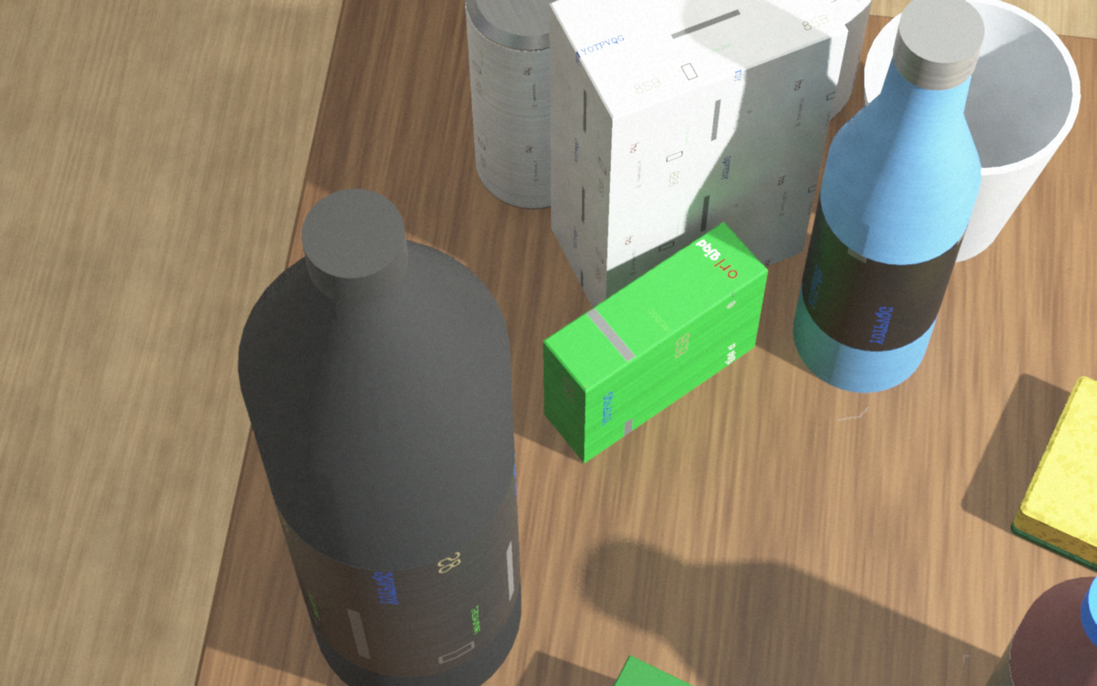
distance from camera to the can at pixel (512,98)?
Looks like 0.90 meters.
Given 2 meters, is the spot at (248,444) nearer the camera than that? Reply YES or NO.
YES
Is the box at pixel (652,341) or is the spot at (177,388) the farther one from the camera?
I'd go with the spot at (177,388).
Camera-wise, the spot at (56,544) or the bottle at pixel (893,208), which is closer?
I'd say the bottle at pixel (893,208).
